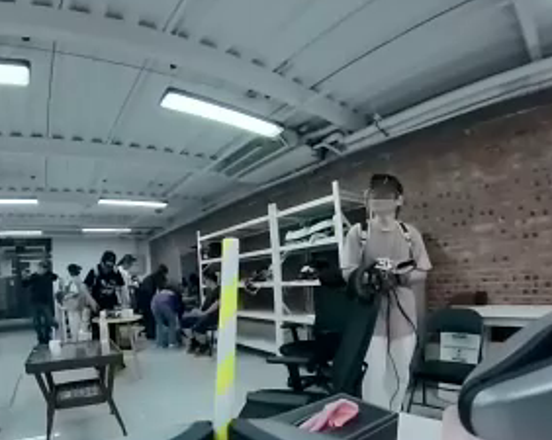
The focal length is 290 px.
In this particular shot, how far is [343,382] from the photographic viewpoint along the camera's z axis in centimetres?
123.3

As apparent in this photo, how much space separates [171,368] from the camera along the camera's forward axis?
3.063 meters

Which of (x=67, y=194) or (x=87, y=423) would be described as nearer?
(x=87, y=423)

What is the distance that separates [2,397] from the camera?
164.1 cm

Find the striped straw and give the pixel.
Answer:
[224,370]

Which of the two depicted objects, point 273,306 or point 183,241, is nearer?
point 273,306

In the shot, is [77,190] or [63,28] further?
[77,190]

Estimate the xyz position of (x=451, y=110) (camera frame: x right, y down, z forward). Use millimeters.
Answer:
(1662, -1066, 2719)

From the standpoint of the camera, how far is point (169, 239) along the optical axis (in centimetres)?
529.3

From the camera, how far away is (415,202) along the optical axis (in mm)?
3133

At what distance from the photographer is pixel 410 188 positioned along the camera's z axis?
3.194 meters

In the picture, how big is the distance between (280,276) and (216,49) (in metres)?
2.584

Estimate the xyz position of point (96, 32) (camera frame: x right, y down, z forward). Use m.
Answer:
(-1.076, -1.288, 1.606)

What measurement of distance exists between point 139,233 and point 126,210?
594 millimetres

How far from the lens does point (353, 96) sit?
317.7 cm

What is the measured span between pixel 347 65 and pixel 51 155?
3.273 meters

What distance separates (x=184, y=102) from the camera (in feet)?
7.521

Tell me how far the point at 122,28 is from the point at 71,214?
160.24 inches
